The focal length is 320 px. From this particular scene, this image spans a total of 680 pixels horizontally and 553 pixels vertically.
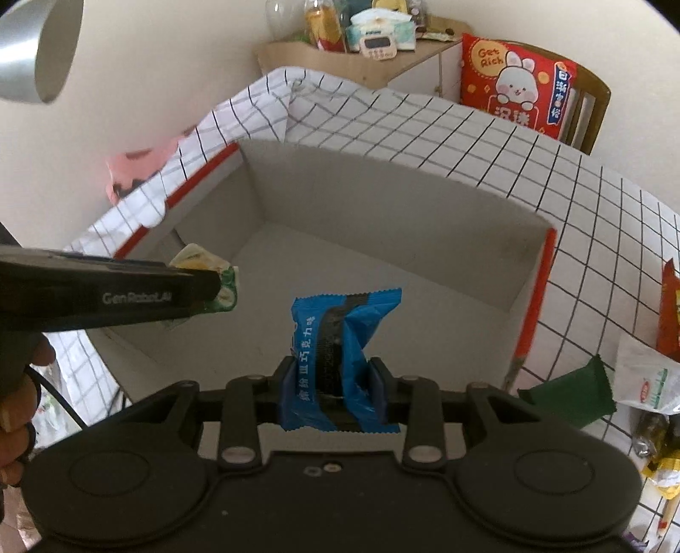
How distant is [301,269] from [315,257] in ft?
0.056

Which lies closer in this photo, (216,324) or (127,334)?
(127,334)

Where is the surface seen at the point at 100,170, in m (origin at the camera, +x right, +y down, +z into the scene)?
(-0.460, -0.237, 0.463)

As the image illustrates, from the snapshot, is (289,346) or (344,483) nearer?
(344,483)

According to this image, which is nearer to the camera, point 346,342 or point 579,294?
point 346,342

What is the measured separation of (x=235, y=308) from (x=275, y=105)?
361 mm

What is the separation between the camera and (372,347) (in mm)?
248

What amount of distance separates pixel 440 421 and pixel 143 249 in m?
0.247

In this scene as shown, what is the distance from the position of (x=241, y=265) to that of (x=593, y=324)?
0.354 meters

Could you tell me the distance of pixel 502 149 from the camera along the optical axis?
1.187 feet

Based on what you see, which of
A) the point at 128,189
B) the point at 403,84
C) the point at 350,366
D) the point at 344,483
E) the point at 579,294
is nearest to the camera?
the point at 344,483

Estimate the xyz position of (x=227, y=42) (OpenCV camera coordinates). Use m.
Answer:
(-0.240, -0.559, 0.518)

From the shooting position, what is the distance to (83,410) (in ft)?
0.839

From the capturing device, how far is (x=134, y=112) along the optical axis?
1.509 ft

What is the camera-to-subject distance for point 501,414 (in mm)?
74

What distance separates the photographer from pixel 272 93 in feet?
1.537

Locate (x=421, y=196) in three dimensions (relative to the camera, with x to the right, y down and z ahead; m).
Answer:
(0.061, -0.066, 0.210)

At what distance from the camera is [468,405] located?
0.081 m

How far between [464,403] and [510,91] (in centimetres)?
95.4

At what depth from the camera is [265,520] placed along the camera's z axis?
4.0cm

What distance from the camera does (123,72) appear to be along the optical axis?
1.283 feet

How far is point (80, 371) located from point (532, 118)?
1.132 m

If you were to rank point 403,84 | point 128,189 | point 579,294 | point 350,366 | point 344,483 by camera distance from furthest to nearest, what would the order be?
point 403,84
point 128,189
point 579,294
point 350,366
point 344,483
